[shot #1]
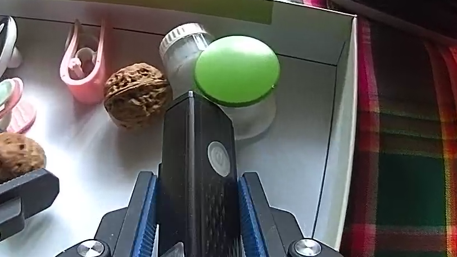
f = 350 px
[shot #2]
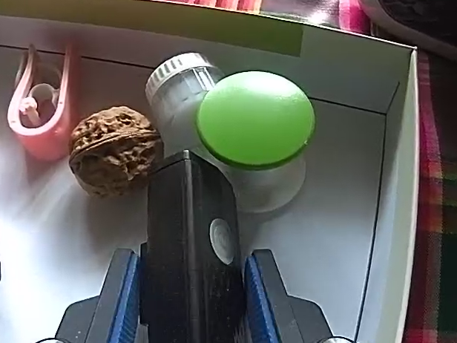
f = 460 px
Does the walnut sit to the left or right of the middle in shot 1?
Left.
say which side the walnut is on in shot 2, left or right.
Left.
